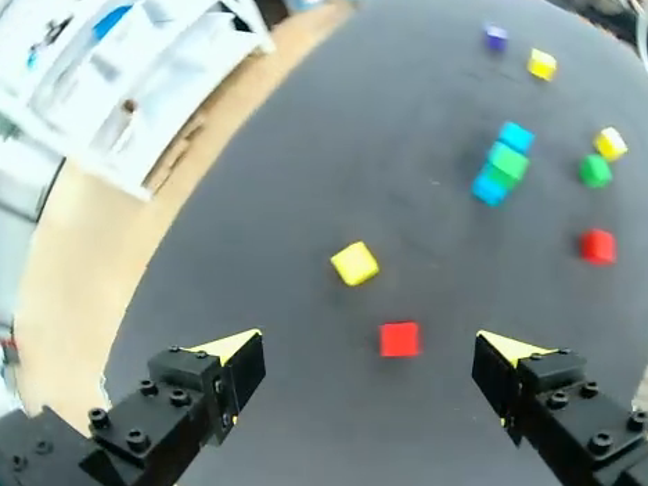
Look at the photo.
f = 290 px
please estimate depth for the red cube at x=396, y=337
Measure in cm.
25.3cm
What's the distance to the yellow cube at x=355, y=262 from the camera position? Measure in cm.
28.0cm
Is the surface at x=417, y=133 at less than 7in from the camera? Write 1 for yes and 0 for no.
0
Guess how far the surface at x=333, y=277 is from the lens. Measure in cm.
31.1cm
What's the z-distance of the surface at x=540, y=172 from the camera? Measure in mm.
277mm
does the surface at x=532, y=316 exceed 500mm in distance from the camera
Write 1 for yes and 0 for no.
0
